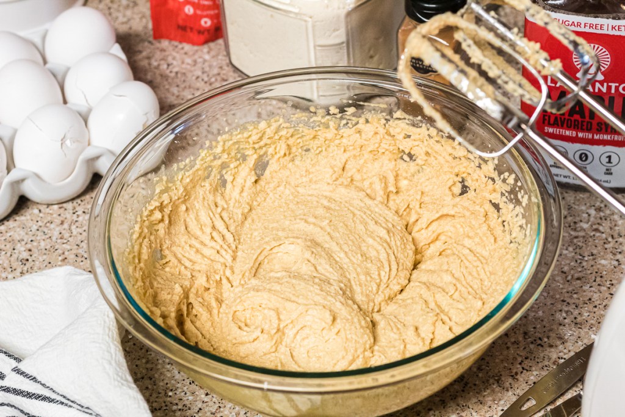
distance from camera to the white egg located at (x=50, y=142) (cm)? 69.1 centimetres
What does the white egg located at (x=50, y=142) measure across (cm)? 4.3 centimetres
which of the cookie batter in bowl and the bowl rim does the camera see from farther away The cookie batter in bowl
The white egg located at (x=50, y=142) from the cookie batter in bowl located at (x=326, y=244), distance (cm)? 19.7 centimetres
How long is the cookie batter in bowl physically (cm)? 23.5 centimetres
